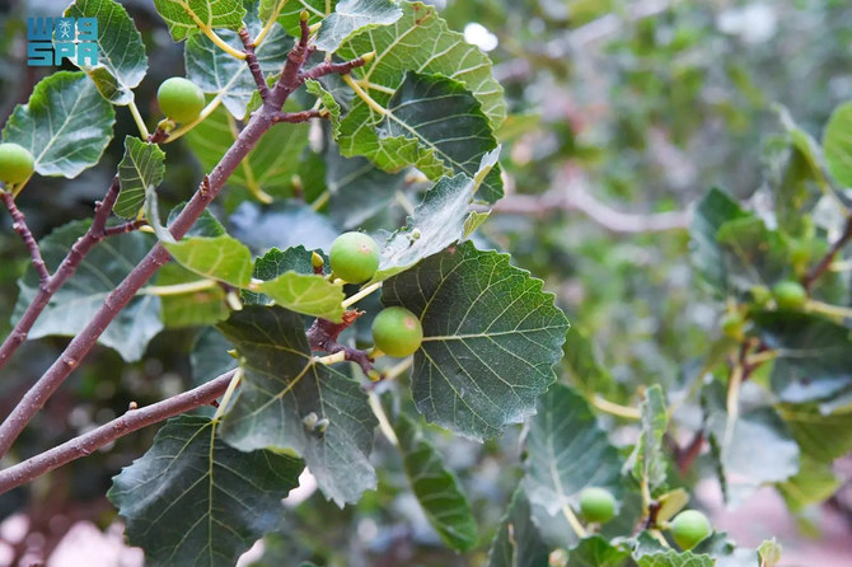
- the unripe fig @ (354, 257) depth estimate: 14.3 inches
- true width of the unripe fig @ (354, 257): 0.7 inches
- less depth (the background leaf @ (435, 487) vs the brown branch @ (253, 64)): The brown branch
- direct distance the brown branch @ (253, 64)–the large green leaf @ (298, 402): 4.7 inches
